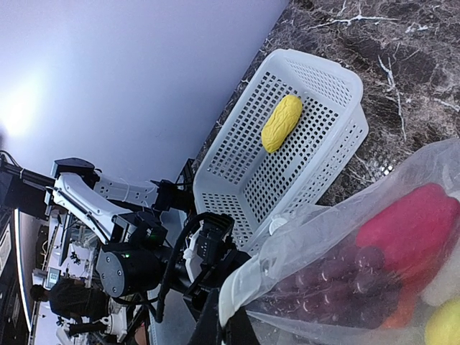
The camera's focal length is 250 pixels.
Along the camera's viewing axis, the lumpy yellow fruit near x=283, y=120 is 17 inches out.
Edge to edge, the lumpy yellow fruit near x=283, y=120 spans 2 inches.
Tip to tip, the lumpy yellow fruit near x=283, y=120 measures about 5 inches.
